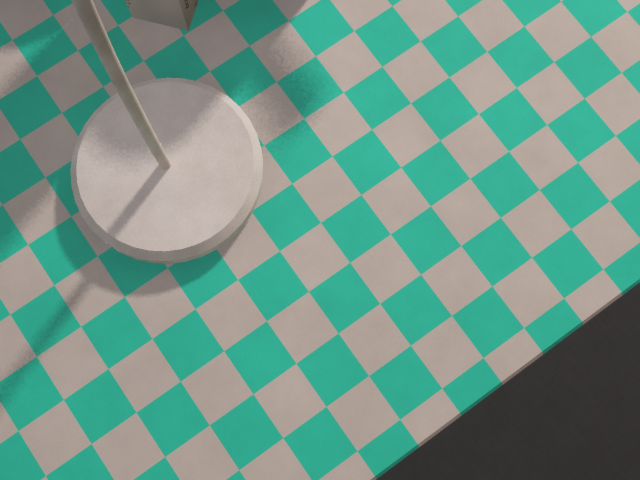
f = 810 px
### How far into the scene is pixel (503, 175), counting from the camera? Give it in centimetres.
Approx. 51.5 cm.

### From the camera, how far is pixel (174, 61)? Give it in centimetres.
Approx. 53.2 cm.

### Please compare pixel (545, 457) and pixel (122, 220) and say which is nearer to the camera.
Pixel (122, 220).

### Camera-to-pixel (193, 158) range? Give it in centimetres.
Approx. 49.8 cm.

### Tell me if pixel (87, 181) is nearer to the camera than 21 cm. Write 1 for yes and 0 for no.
0

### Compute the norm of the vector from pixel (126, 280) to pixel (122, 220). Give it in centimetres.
Approx. 3.8 cm.

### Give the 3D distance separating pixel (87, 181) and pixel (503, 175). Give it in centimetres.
Approx. 26.0 cm.

